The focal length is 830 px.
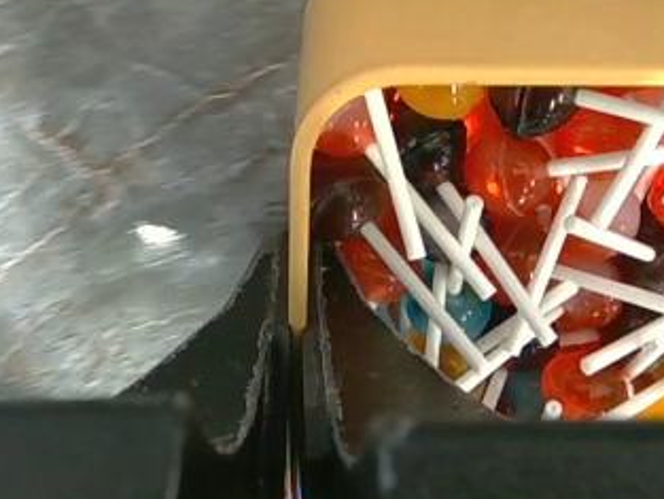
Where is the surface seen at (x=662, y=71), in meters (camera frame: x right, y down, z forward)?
(0.038, -0.021, 0.095)

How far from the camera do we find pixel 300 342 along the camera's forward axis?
9.7cm

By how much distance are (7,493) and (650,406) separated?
145 millimetres

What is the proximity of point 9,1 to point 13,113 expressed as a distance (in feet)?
0.062

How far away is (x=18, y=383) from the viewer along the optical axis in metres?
0.162

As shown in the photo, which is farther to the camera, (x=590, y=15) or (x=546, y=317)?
(x=546, y=317)

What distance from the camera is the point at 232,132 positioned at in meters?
0.141

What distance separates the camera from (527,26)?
0.105 m

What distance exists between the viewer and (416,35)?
102mm

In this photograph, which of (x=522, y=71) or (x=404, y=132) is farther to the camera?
(x=404, y=132)

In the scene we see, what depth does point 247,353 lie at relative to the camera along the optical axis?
93mm

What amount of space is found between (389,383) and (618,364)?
8.7 cm

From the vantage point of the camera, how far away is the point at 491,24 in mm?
106

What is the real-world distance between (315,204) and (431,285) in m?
0.025

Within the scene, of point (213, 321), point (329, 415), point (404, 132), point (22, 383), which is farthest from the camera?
point (22, 383)

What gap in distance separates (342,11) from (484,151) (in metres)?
0.039

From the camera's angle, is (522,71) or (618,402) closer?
(522,71)

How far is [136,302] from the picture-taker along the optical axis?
15.6 cm

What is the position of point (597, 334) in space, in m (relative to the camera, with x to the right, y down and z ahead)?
(0.049, 0.015, 0.158)

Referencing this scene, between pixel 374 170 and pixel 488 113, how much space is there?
0.070 ft

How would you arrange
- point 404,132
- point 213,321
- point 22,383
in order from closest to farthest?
point 213,321 < point 404,132 < point 22,383

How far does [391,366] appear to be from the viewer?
90 millimetres

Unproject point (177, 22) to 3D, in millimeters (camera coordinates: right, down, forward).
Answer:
(-25, -36, 128)
